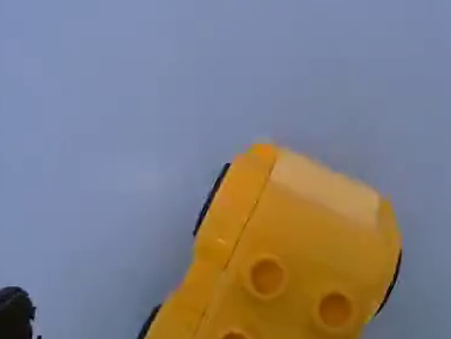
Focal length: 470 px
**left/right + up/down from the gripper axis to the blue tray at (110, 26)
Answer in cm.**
left by 5.8, up by 3.2

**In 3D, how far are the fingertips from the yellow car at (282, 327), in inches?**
0.8

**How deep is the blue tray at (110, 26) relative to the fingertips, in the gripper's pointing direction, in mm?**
115

